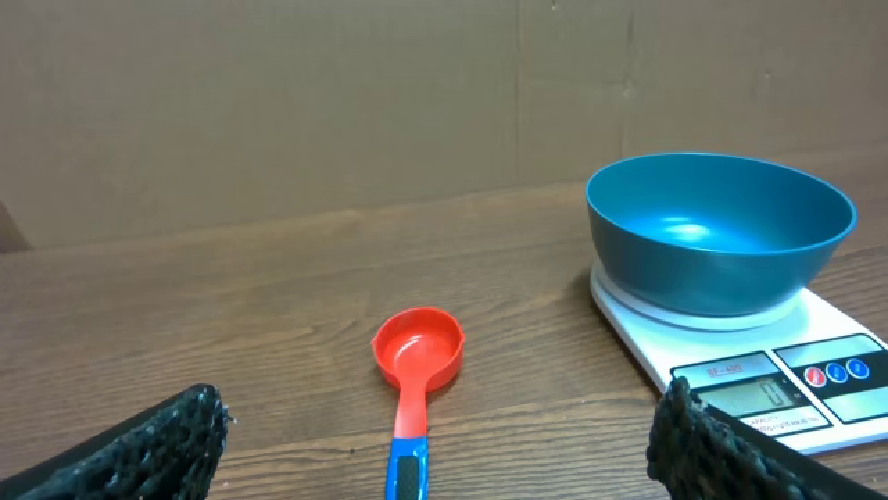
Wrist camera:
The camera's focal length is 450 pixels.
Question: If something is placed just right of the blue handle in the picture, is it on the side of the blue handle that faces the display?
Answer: Yes.

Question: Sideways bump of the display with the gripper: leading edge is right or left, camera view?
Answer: Right.

